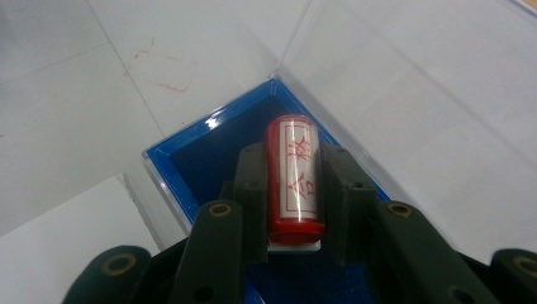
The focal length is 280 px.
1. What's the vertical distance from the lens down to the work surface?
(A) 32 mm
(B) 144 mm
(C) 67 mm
(B)
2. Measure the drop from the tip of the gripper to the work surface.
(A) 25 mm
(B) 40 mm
(B)
